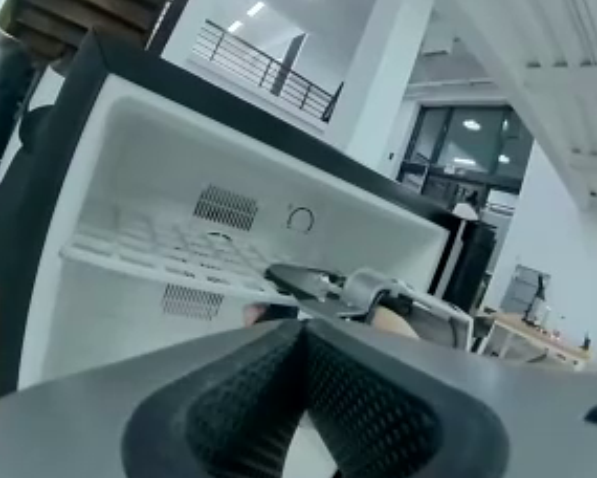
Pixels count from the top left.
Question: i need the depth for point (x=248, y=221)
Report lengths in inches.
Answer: 17.7 in.

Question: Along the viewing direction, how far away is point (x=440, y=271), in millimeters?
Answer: 364 mm.

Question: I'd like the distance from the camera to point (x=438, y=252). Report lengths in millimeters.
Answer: 363 mm.

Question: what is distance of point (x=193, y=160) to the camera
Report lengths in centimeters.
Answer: 37.3 cm.

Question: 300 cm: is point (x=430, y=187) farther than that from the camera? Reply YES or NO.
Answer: YES.

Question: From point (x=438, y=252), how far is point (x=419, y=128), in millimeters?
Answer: 6120 mm.

